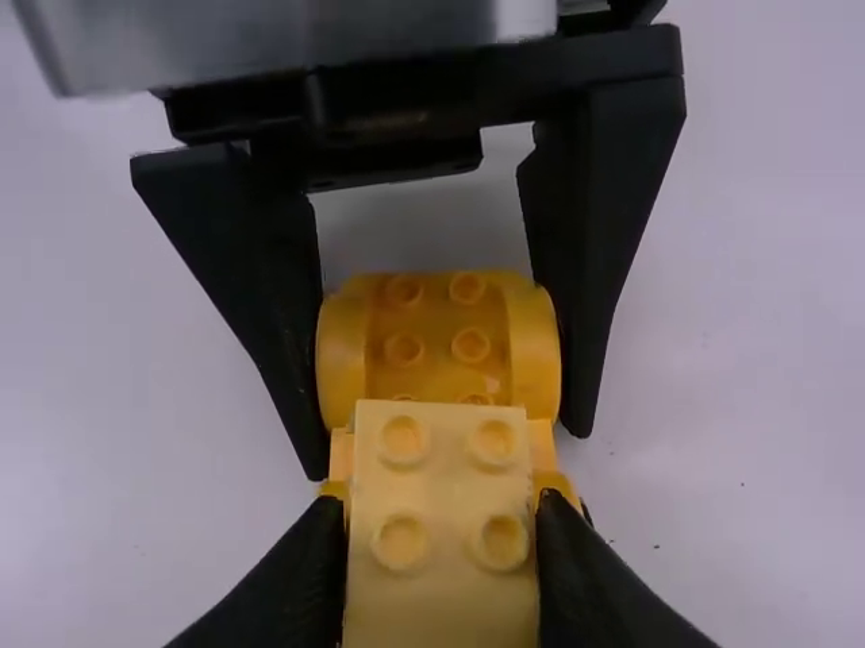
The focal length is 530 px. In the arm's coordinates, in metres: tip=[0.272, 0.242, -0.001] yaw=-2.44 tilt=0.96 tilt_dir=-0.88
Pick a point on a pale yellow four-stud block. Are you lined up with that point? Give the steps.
Pale yellow four-stud block: at (449, 466)
Where the gripper would land, going straight down: (437, 524)
Offset right in the picture ≈ 0.003 m
Offset up in the picture ≈ 0.008 m
Picture right, in the arm's axes = (cos(yaw), sin(yaw)) = (cos(-2.44), sin(-2.44)) = (-0.764, -0.645)
Picture up, in the arm's axes = (-sin(yaw), cos(yaw)) = (0.645, -0.764)
Move = offset right * picture right + offset up * picture up = 0.003 * (-0.764, -0.645) + 0.008 * (0.645, -0.764) = (0.003, -0.008) m
Target = tip + move = (0.272, 0.242) + (0.003, -0.008) = (0.275, 0.234) m
Distance to move = sqrt(0.003^2 + (-0.008)^2) = 0.009 m
Lined up (within 0.02 m)? 0.009 < 0.02, so yes
